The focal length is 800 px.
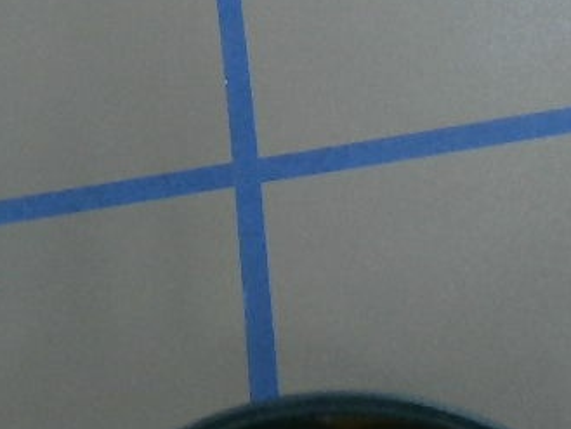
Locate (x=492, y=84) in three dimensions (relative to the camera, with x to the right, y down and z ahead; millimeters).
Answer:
(78, -49, 300)

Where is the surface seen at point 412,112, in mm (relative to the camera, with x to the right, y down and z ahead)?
(48, -39, 302)

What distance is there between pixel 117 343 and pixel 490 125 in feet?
0.518

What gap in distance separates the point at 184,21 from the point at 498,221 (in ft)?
0.495

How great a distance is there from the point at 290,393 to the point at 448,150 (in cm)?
10.6

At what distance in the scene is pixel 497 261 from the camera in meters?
0.278

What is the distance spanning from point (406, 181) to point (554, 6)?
9.2 cm

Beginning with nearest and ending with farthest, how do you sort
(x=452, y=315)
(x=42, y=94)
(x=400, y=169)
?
(x=452, y=315), (x=400, y=169), (x=42, y=94)

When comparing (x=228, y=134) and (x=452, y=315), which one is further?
(x=228, y=134)

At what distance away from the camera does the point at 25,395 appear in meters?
0.290

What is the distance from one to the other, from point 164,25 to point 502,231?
16.0 cm

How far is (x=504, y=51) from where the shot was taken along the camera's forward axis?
0.304 m

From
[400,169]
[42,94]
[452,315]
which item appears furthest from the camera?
[42,94]

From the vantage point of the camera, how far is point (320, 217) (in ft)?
0.965

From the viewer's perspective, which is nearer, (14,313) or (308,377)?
(308,377)

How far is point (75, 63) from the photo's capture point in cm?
33.4

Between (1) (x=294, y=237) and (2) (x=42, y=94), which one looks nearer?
(1) (x=294, y=237)

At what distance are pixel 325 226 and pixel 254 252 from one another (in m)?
0.028

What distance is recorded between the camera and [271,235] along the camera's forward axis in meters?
0.295

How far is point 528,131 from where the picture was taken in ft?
0.959

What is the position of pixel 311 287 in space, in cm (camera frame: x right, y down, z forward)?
(0.9, 2.6, 28.6)

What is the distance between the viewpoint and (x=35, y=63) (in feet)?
1.106

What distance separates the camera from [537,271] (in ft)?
0.899
